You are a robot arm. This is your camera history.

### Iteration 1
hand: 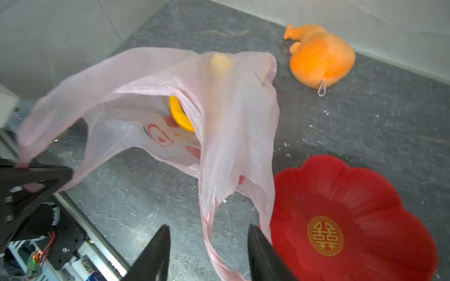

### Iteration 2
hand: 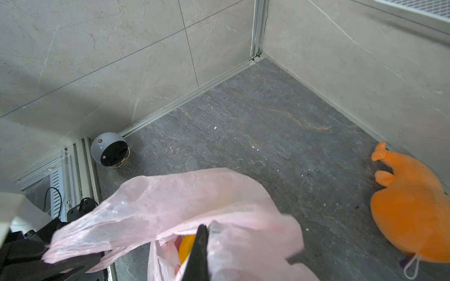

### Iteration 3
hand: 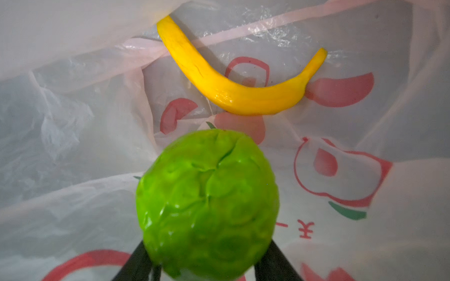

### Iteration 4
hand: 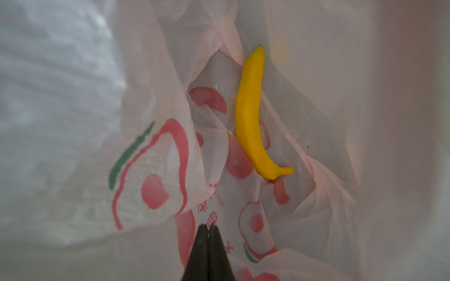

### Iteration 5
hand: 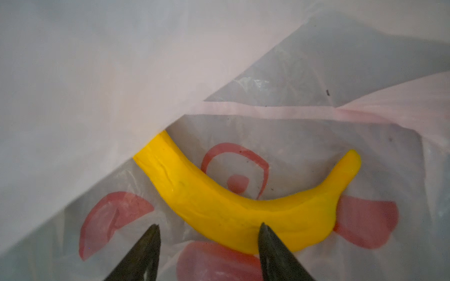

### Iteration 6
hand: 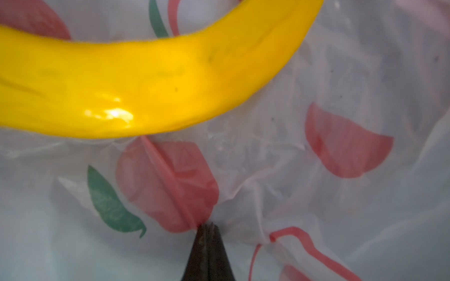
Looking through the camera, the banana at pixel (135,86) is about 0.050 m away.
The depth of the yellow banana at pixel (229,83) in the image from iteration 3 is 0.176 m.
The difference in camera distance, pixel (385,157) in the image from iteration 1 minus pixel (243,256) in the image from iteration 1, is 0.067 m.
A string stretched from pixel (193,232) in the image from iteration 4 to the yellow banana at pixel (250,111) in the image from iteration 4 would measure 0.170 m.
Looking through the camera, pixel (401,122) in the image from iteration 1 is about 0.416 m away.
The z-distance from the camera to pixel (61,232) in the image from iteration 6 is 0.081 m.
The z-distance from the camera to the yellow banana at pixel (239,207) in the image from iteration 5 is 0.110 m.
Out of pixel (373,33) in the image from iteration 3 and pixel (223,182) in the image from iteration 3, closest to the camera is pixel (223,182) in the image from iteration 3.
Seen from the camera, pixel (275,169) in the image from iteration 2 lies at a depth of 0.457 m.
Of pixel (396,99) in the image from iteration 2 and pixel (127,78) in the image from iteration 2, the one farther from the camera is pixel (127,78) in the image from iteration 2.
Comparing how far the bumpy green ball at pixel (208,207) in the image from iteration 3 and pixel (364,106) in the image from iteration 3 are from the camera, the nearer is the bumpy green ball at pixel (208,207) in the image from iteration 3.
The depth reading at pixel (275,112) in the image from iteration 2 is 0.540 m.
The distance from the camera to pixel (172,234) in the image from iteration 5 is 0.124 m.
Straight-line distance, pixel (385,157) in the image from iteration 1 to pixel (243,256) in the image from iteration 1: 0.352 m.
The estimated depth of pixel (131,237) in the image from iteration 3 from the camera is 0.215 m.
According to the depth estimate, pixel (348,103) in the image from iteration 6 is 0.093 m from the camera.
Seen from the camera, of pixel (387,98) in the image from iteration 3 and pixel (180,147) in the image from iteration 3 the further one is pixel (387,98) in the image from iteration 3.
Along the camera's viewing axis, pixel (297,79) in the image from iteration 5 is 0.138 m out.
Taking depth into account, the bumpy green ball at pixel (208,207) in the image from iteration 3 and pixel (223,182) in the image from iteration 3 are 0.011 m apart.
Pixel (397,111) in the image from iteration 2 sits 0.437 m from the camera.
